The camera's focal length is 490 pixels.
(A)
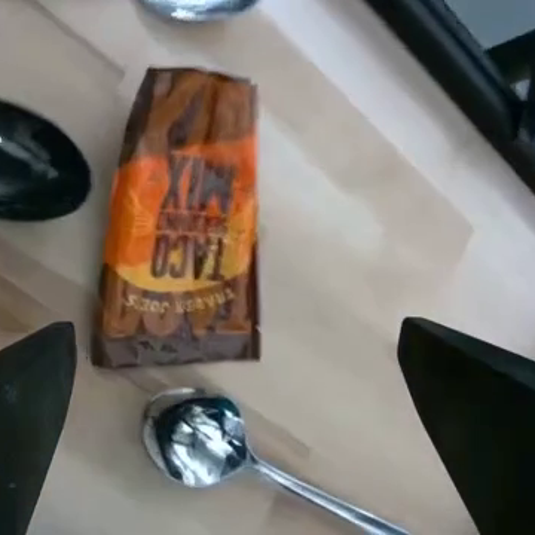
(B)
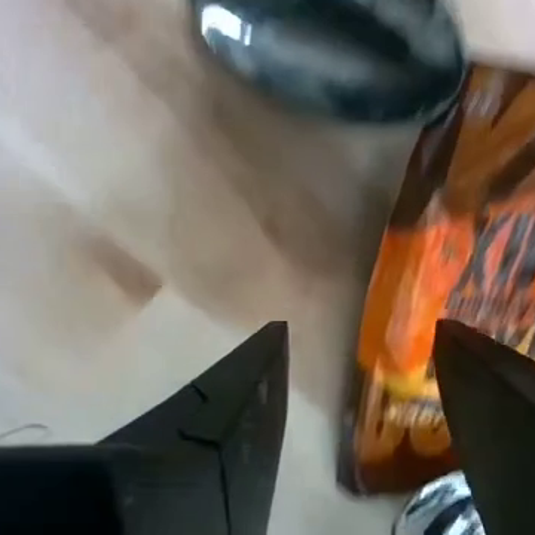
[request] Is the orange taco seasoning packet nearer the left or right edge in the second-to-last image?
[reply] left
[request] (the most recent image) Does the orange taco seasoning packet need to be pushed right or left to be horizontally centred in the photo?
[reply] left
